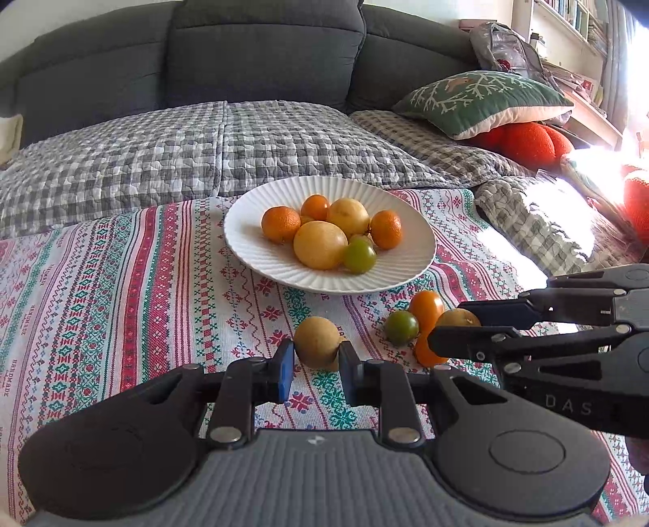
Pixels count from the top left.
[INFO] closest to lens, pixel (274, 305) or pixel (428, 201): pixel (274, 305)
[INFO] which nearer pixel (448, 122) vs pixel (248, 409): pixel (248, 409)
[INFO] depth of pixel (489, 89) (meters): 0.47
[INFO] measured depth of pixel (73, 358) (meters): 0.18
